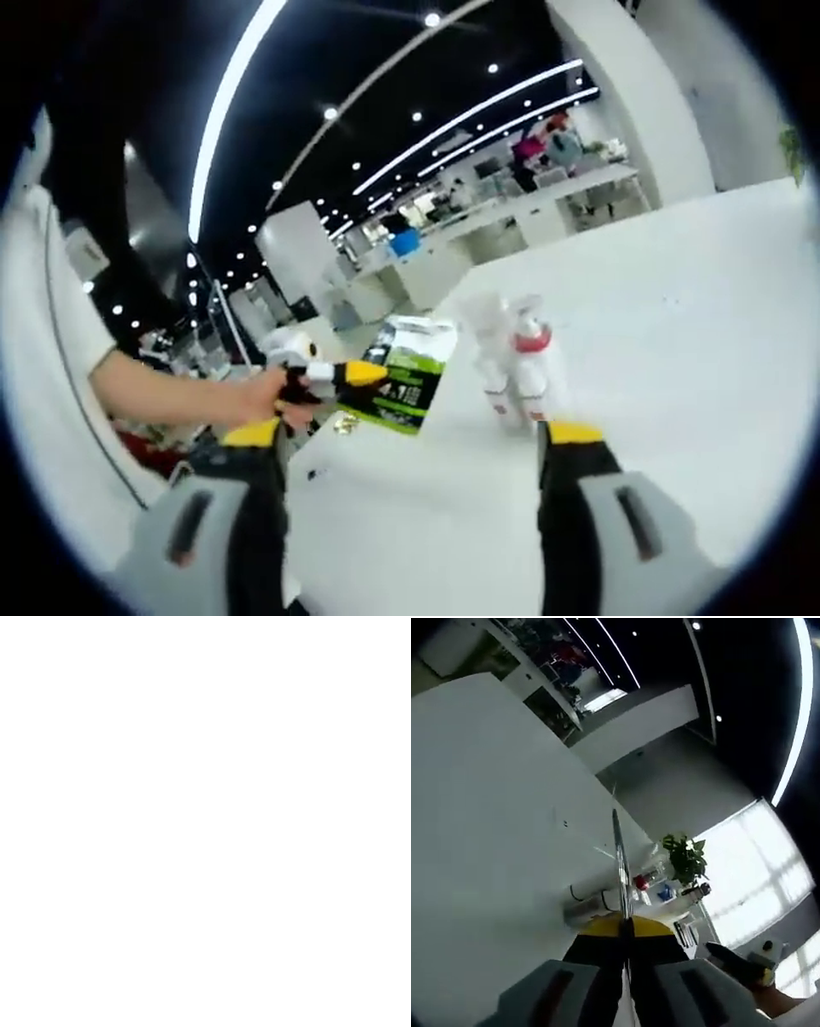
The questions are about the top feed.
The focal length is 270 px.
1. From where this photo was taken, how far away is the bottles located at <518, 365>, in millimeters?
about 259 millimeters
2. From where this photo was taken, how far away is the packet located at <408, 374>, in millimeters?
about 302 millimeters
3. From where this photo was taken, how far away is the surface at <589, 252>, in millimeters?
about 637 millimeters
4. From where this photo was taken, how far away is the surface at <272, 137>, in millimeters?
about 2312 millimeters
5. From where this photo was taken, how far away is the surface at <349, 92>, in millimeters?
about 2252 millimeters
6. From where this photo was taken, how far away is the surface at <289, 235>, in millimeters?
about 4211 millimeters
